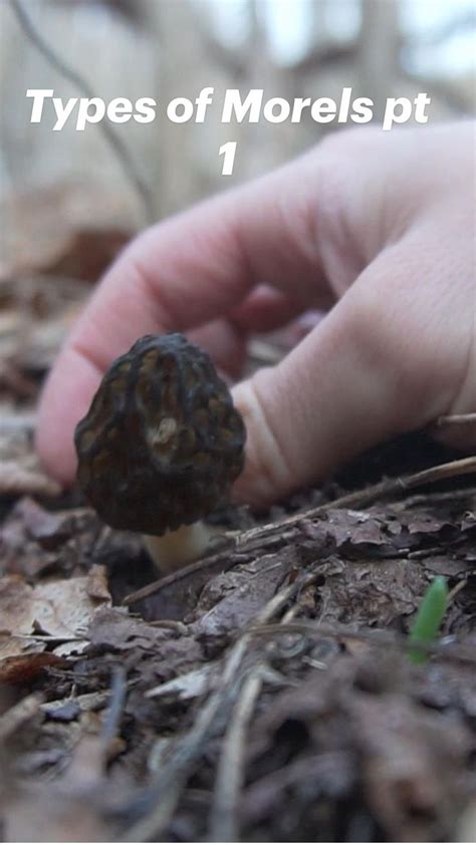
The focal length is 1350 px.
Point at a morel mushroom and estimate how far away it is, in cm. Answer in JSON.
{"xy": [161, 446], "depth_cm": 24.5}
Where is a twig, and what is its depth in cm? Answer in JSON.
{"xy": [205, 727], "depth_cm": 18.6}
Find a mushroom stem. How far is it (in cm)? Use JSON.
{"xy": [179, 545], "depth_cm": 26.2}
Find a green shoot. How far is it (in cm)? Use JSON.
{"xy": [429, 617], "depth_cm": 19.3}
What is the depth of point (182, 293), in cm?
33.2
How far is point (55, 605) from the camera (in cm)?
24.7
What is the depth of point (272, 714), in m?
0.185
